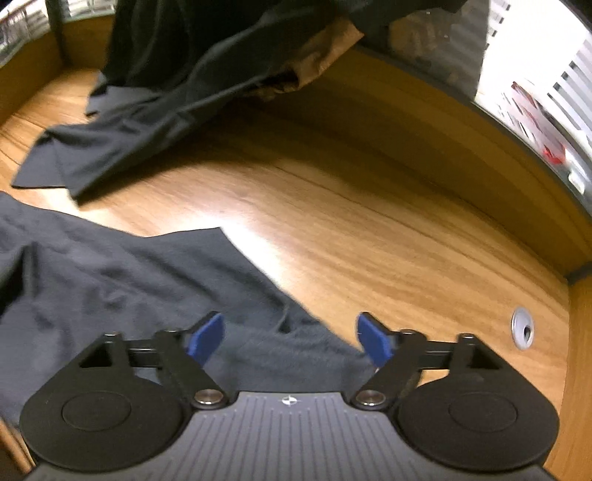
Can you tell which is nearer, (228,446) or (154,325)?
(228,446)

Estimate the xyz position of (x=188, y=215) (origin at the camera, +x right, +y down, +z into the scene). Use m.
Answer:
(-0.107, -0.036, 0.278)

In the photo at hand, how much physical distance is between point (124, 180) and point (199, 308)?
8.01 inches

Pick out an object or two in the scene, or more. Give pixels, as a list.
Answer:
- metal cable grommet (522,328)

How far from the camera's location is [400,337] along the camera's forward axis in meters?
0.092

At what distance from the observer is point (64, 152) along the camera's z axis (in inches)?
11.43

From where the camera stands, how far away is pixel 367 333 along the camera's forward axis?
11.2 cm

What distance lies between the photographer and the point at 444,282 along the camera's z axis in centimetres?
24.6

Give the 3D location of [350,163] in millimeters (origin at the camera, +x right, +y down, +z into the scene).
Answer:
(73, -101, 308)

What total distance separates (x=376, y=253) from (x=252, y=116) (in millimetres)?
247

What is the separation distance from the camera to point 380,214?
27.9cm

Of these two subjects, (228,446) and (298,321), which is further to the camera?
(298,321)

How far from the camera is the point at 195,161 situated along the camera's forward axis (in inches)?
12.24

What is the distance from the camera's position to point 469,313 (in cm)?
23.0

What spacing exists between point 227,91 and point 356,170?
0.170m

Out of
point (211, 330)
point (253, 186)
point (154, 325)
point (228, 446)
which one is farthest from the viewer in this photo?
point (253, 186)

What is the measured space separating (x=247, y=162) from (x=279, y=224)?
9.3cm

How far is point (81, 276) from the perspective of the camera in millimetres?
210
